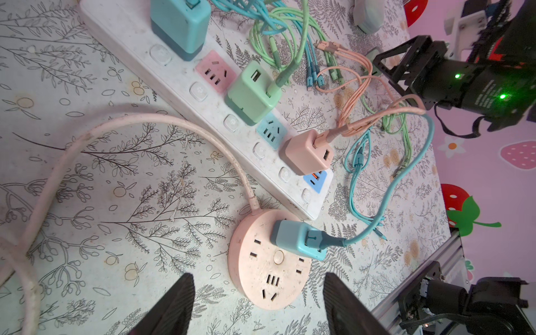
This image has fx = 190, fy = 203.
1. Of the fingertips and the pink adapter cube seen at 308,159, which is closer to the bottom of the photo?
the fingertips
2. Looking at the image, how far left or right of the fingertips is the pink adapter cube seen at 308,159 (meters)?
right by 0.054 m
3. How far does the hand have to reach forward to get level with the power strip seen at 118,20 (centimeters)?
13.5 cm
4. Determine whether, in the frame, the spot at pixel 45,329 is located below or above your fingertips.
below
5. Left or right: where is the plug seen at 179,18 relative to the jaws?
left
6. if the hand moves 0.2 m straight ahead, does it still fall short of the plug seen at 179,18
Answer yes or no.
no
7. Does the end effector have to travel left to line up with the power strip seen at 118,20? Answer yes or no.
yes
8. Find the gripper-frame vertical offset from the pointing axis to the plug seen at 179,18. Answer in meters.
up by 0.125 m
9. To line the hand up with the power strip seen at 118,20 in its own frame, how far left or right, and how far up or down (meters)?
left by 0.116 m, up by 0.126 m
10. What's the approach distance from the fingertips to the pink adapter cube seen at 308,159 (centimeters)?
12.4 cm
